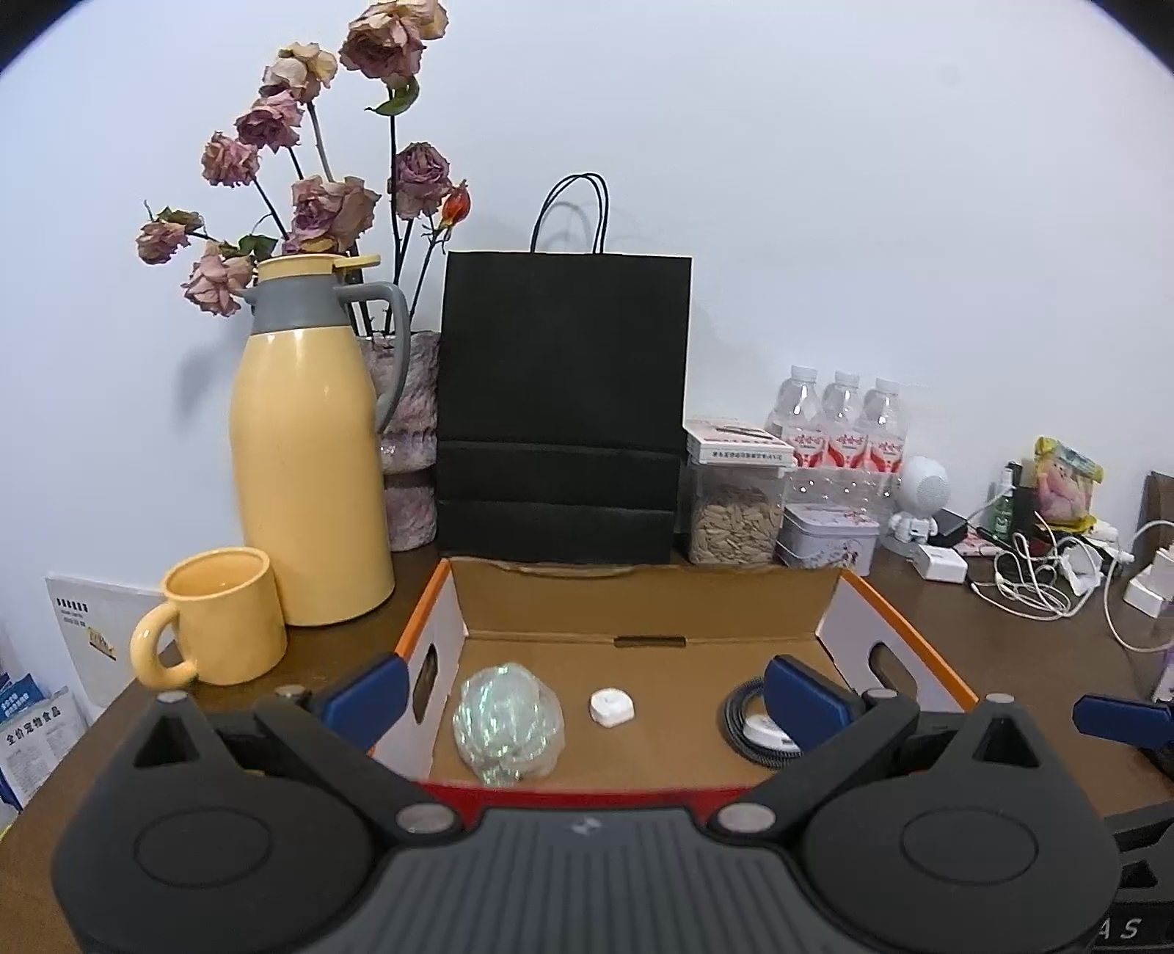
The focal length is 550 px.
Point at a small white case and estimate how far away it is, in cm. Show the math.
Pixel: (610, 708)
Opposite edges: (589, 708), (634, 708)
Span in pixels = 634 - 589 = 45 px
Real span ≈ 3.0 cm
Distance = focal length · real span / span in pixels = 550 · 3.0 / 45 = 36.7 cm
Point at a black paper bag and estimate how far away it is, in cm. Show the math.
Pixel: (560, 404)
Opposite edges: (439, 363), (684, 373)
Span in pixels = √((684 - 439)² + (373 - 363)²) = 245 px
Real span ≈ 24.8 cm
Distance = focal length · real span / span in pixels = 550 · 24.8 / 245 = 55.7 cm
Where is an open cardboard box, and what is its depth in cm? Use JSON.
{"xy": [646, 601], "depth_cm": 42.6}
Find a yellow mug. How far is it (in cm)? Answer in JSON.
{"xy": [219, 616], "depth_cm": 31.9}
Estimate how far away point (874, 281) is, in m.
0.591
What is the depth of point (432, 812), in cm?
6.1
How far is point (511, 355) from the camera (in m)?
0.526
